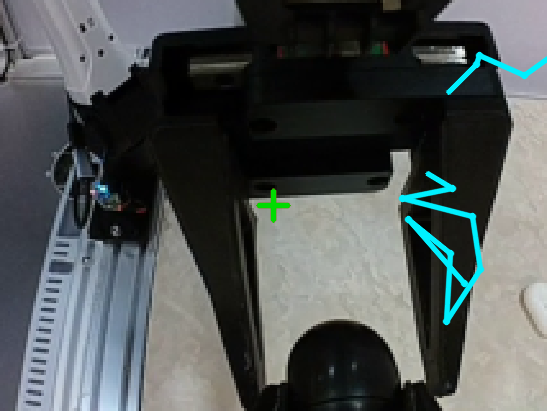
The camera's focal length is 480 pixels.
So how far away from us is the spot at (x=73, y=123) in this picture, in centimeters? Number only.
43.1

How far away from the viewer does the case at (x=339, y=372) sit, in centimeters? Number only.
9.1

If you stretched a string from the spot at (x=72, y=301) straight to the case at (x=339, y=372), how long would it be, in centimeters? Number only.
45.1

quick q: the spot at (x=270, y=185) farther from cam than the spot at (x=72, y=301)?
Nope

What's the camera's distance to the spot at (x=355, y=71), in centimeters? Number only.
11.8

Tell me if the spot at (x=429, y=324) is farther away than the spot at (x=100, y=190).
Nope

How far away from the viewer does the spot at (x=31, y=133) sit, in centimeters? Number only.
59.0

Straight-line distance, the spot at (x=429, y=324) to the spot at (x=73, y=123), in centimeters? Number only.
39.9

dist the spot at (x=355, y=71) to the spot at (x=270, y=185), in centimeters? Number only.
5.7

